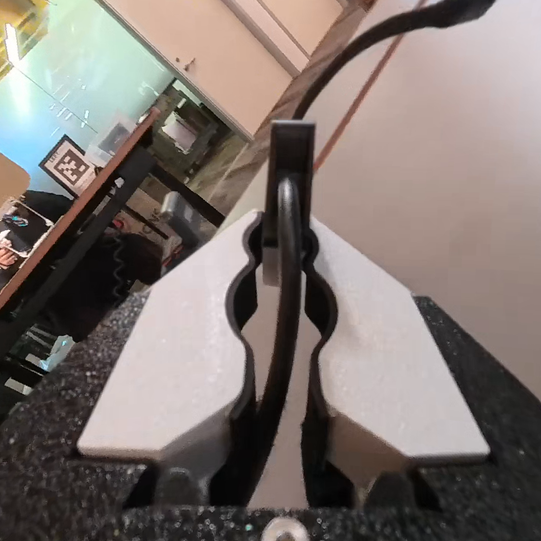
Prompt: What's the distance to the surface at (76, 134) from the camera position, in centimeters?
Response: 349.5cm or so.

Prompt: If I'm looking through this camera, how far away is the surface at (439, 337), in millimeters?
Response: Roughly 84mm.

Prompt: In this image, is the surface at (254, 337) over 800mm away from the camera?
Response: No

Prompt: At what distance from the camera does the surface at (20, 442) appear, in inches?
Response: The depth is 2.6in.

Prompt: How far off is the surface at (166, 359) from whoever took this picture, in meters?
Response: The camera is 0.080m from the surface at (166, 359).

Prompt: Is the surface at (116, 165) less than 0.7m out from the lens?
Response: No

